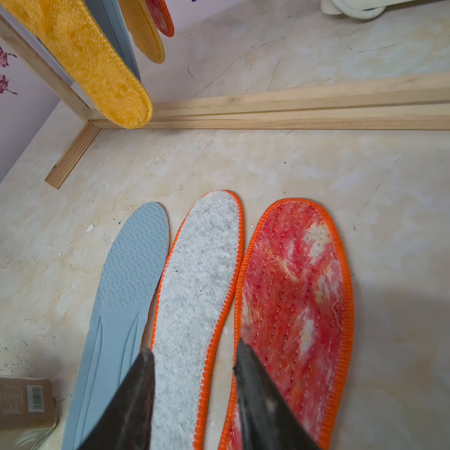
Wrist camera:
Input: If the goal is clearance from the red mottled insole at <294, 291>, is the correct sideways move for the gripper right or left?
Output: left
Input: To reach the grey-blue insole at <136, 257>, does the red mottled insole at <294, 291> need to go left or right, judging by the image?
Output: left
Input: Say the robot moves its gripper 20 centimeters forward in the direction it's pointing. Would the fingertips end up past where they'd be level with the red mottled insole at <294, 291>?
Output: yes
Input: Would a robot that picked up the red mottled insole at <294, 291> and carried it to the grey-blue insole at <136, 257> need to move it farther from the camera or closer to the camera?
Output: farther
